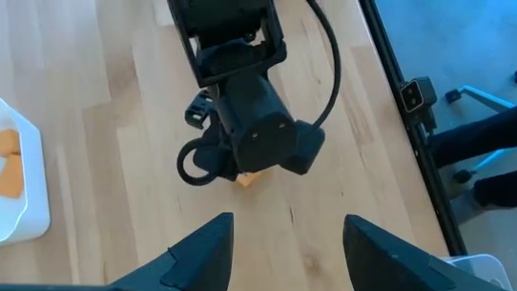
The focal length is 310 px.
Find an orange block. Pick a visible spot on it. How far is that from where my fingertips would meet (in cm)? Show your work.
Where the fingertips would meet: at (290, 229), depth ≈ 11.0 cm
Orange block: at (3, 139), depth ≈ 45.0 cm
Ahead = object depth - fingertip depth = 45.0 - 11.0 = 34.0 cm
Right of the fingertips ≈ -39.0 cm
Down from the fingertips ≈ -7.1 cm
Distance = √(ahead² + right² + down²) = √(34.0² + (-39.0)² + (-7.1)²) = 52.2 cm
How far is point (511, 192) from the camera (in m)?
1.094
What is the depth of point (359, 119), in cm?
53.4
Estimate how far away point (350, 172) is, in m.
0.511
